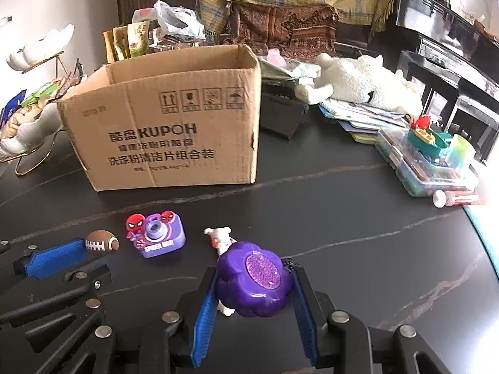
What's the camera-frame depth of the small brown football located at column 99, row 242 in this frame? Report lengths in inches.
5.2
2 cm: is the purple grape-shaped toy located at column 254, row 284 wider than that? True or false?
True
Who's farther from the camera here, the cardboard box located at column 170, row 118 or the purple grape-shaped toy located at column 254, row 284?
cardboard box
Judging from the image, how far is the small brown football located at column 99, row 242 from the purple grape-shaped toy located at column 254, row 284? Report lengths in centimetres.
11.2
